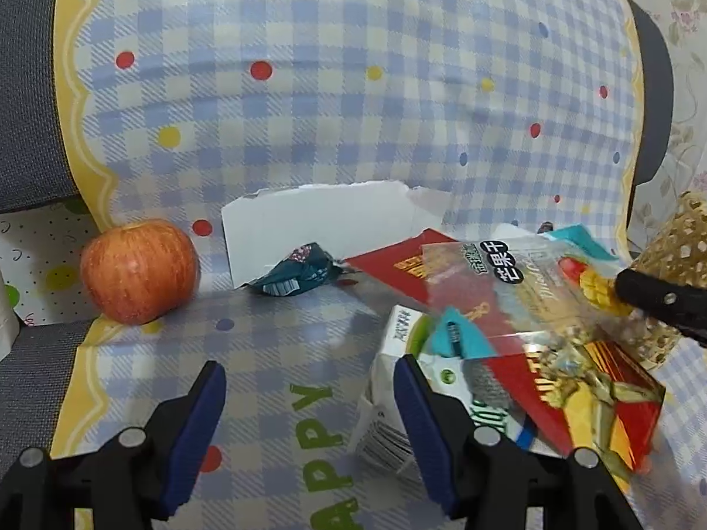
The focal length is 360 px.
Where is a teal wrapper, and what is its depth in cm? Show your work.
Pixel: (298, 274)
Edges: (252, 289), (332, 257)
Size in the image = sqrt((332 - 252)**2 + (289 - 257)**2) = 86 px
Physical size ~ 6.2 cm
Depth = focal length * physical size / size in the image = 360 * 6.2 / 86 = 26.0 cm
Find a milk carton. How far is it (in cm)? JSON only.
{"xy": [386, 412], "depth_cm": 12.6}
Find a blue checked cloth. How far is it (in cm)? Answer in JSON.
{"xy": [286, 119], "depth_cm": 21.0}
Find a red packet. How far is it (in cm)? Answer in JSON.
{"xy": [603, 400], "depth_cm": 11.6}
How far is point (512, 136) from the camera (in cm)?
26.1
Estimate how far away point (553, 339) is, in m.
0.14
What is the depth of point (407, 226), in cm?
29.0
